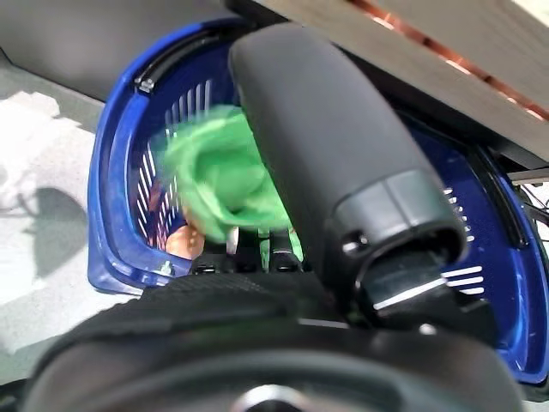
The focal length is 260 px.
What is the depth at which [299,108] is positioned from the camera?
0.065 metres

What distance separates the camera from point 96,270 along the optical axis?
0.158 m

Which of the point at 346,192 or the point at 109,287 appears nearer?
the point at 346,192

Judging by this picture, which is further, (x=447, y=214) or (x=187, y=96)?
(x=187, y=96)

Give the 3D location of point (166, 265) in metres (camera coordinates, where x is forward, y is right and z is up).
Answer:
(0.170, -0.069, -0.043)

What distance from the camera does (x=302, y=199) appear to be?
0.061 metres

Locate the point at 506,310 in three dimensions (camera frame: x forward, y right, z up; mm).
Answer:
(273, 248, -118)

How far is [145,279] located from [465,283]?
0.361 meters

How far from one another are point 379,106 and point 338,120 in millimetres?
12

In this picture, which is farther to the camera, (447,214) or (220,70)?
(220,70)

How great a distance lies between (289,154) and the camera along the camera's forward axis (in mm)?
64

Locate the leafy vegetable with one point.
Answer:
(215, 180)

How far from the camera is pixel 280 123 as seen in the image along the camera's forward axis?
0.067 meters

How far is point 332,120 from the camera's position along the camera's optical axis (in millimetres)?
60

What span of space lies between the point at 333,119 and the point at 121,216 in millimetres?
168

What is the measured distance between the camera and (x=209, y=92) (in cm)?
31.7

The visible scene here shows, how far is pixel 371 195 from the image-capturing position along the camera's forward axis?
0.051 m

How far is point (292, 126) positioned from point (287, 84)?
0.013 m
